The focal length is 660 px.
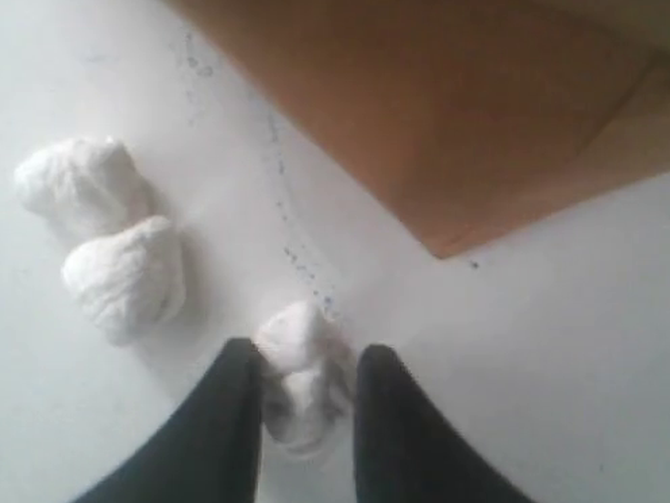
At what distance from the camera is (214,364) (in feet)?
0.344

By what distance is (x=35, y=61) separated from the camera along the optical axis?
0.129 meters

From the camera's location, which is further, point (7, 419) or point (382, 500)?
point (7, 419)

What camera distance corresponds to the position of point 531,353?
0.138m

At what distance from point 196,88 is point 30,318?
56 millimetres

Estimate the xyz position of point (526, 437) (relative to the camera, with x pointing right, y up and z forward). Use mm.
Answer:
(38, -37, 138)

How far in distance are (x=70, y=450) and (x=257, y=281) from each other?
4.8cm

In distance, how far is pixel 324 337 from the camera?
12.9 cm

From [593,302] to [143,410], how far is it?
9.3 cm

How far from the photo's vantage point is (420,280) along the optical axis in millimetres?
136

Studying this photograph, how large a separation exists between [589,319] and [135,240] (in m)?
0.092

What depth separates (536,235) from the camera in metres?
0.138

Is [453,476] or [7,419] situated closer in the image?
[453,476]

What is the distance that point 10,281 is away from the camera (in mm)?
129

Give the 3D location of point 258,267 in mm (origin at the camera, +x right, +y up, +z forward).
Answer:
(-15, -3, 133)

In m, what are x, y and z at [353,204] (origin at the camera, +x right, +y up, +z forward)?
(0.004, 0.009, 0.135)

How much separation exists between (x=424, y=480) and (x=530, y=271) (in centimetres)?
7.0

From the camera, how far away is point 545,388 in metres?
0.138

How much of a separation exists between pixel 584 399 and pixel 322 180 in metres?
0.069

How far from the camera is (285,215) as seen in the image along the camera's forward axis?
0.439 feet
